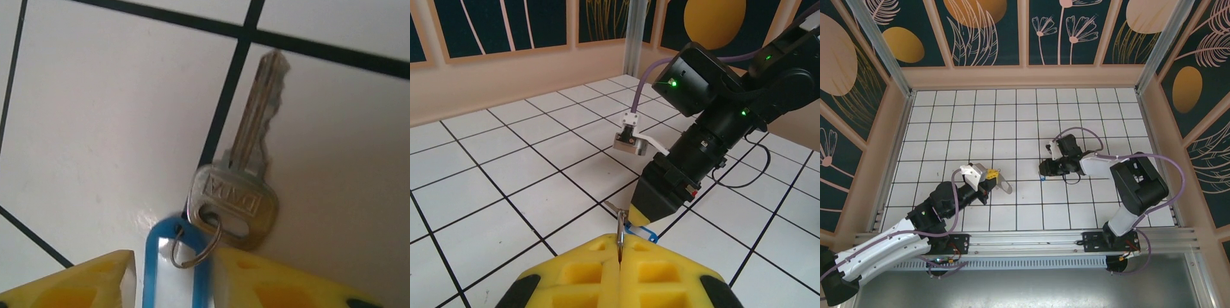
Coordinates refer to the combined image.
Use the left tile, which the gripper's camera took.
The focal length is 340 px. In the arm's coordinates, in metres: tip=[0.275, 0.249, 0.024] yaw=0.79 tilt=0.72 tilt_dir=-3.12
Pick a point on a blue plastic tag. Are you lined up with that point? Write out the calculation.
Blue plastic tag: at (177, 302)
Spot straight below the gripper: (192, 255)
Error right in the picture ≈ -0.007 m
Error up in the picture ≈ -0.017 m
Picture right, in the arm's axes = (cos(yaw), sin(yaw)) = (cos(0.79), sin(0.79)) = (0.704, 0.710)
Picture up, in the arm's axes = (-sin(yaw), cos(yaw)) = (-0.710, 0.704)
Move = error right * picture right + error up * picture up = -0.007 * (0.704, 0.710) + (-0.017) * (-0.710, 0.704) = (0.007, -0.017) m
Target = tip + move = (0.275, 0.249) + (0.007, -0.017) = (0.282, 0.232) m
Length of the move = sqrt(0.007^2 + (-0.017)^2) = 0.018 m
Lined up (within 0.02 m)? 0.018 < 0.02, so yes
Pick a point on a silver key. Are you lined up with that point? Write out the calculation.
Silver key: at (240, 190)
Spot straight below the gripper: (192, 255)
Error right in the picture ≈ 0.015 m
Error up in the picture ≈ 0.020 m
Picture right, in the arm's axes = (cos(yaw), sin(yaw)) = (cos(0.79), sin(0.79)) = (0.704, 0.710)
Picture up, in the arm's axes = (-sin(yaw), cos(yaw)) = (-0.710, 0.704)
Move = error right * picture right + error up * picture up = 0.015 * (0.704, 0.710) + 0.020 * (-0.710, 0.704) = (-0.004, 0.025) m
Target = tip + move = (0.275, 0.249) + (-0.004, 0.025) = (0.271, 0.274) m
Length of the move = sqrt((-0.004)^2 + 0.025^2) = 0.025 m
Lined up (within 0.02 m)? 0.025 >= 0.02, so no
